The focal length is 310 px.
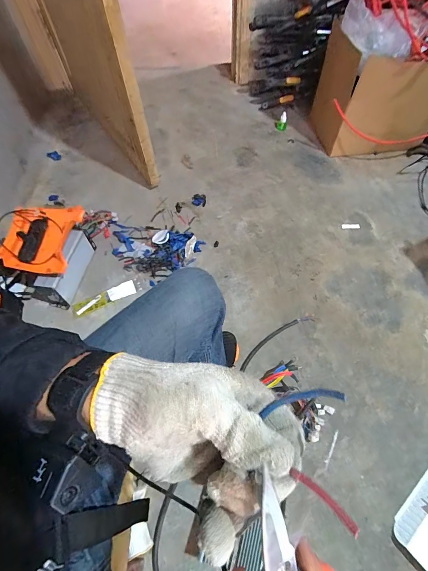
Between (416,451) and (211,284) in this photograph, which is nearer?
(211,284)

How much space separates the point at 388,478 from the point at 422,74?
4.392 feet

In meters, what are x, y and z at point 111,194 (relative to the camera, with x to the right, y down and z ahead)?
(-0.404, -0.362, 1.263)

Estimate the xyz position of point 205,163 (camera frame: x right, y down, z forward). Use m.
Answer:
(-0.033, -0.536, 1.369)

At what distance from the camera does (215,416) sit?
18.2 centimetres

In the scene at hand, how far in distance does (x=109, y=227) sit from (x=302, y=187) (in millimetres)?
799

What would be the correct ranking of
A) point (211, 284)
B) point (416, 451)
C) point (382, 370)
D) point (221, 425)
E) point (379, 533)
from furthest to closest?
point (382, 370), point (416, 451), point (379, 533), point (211, 284), point (221, 425)

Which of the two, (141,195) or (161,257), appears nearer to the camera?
(161,257)

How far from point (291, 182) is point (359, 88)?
0.415 m

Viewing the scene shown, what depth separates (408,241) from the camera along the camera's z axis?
111.0 cm

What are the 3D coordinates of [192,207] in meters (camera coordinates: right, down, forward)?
(-0.078, -0.304, 1.220)

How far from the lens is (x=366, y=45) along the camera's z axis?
3.537 feet

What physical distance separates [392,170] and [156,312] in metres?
1.346

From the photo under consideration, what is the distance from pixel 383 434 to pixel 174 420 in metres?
0.850

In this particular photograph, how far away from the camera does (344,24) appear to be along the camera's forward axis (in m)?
1.019

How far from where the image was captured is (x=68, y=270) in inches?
38.66

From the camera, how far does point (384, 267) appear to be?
1.053 metres

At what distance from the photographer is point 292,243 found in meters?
1.113

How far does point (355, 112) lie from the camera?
1.213 metres

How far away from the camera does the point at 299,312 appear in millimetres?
990

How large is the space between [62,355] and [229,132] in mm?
1503

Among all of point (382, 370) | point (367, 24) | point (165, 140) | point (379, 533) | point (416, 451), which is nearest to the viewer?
point (379, 533)

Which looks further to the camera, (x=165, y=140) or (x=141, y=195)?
(x=165, y=140)
